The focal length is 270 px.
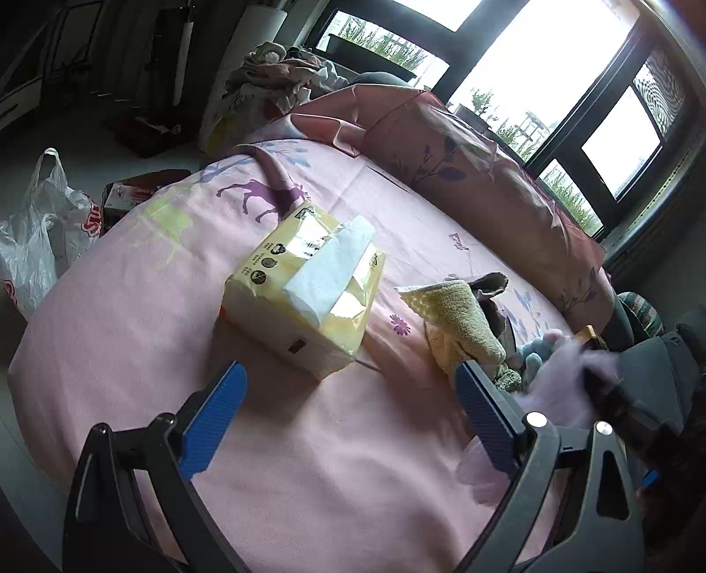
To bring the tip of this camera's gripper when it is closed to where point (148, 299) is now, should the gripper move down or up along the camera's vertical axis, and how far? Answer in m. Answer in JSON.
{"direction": "up", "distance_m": 0.028}

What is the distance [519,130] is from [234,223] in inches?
54.93

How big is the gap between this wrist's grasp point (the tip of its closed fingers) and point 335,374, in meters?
0.074

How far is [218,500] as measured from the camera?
10.0cm

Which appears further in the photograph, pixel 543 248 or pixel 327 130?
pixel 543 248

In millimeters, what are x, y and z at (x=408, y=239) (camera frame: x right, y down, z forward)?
(80, -72, 383)

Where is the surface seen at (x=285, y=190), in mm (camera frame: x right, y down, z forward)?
(-76, -110, 282)

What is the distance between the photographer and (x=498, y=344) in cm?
22.1

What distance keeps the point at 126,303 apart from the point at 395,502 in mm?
232

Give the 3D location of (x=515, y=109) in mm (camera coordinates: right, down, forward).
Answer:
(778, -863, 918)

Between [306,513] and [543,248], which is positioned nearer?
[306,513]

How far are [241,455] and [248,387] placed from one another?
4.5 cm

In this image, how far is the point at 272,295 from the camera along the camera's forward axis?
0.146 meters

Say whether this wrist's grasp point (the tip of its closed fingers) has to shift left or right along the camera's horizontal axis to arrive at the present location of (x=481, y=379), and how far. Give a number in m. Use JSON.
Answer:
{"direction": "right", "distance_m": 0.049}

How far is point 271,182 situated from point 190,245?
0.140m

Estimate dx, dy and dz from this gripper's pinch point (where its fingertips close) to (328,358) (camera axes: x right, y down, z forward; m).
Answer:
(-0.015, 0.009, 0.034)

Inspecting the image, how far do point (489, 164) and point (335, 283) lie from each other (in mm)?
569

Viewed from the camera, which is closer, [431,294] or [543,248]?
[431,294]

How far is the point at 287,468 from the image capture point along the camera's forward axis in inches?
5.24

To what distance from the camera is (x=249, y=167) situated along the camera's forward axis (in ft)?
0.956

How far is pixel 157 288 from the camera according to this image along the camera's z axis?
0.514 feet

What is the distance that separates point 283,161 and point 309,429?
32.7 cm

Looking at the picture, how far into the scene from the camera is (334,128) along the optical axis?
0.438 meters

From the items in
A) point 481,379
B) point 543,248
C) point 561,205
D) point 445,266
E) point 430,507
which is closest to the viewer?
point 481,379

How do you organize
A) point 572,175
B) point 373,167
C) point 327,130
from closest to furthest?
point 327,130, point 373,167, point 572,175

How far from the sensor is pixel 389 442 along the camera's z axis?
17.9 centimetres

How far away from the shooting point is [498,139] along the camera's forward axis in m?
1.058
